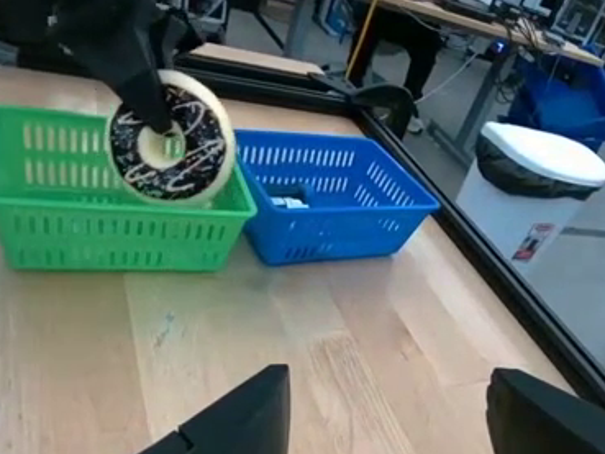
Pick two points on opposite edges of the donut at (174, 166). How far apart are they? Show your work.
Actual span ≈ 7.8 cm
Edge pixels: (128, 187), (220, 103)
Span in pixels = √((220 − 128)² + (187 − 103)²) = 125 px
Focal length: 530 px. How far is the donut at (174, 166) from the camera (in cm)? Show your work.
Distance = focal length × actual span ÷ span in pixels = 530 × 7.8 ÷ 125 = 33.1 cm
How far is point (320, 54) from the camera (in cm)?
308.2
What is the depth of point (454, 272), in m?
0.47
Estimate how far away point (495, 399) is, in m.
0.10
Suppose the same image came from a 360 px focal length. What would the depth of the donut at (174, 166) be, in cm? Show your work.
Distance = focal length × actual span ÷ span in pixels = 360 × 7.8 ÷ 125 = 22.5 cm
